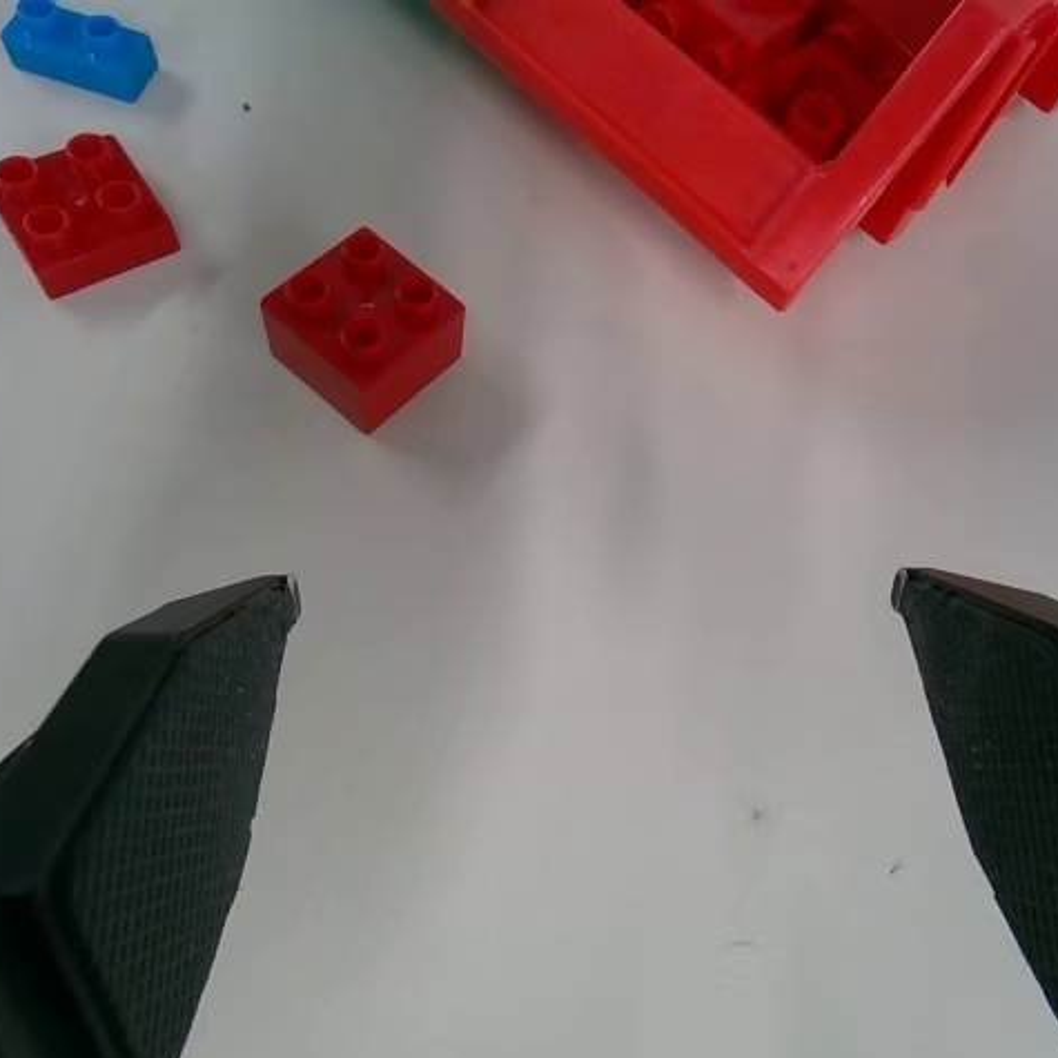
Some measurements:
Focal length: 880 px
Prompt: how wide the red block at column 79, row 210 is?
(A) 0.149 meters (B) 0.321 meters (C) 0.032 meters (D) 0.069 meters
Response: C

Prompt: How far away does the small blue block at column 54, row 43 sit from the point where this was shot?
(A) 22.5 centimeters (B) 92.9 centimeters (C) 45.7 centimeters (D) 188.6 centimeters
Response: A

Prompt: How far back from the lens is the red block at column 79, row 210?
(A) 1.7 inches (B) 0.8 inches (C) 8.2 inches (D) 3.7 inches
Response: C

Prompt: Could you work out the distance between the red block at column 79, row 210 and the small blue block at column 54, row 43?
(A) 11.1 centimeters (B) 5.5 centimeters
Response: B

